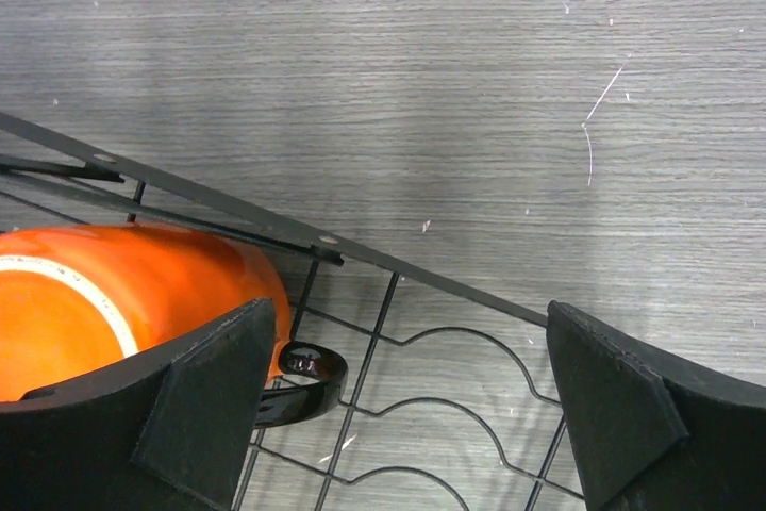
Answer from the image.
Where is the orange mug at x=86, y=293 left-right relative to the gripper fingers, and how far in centimetres?
Answer: Left by 8.3cm
What's the camera depth reading for the orange mug at x=86, y=293 in centimetres?
Answer: 11.8cm
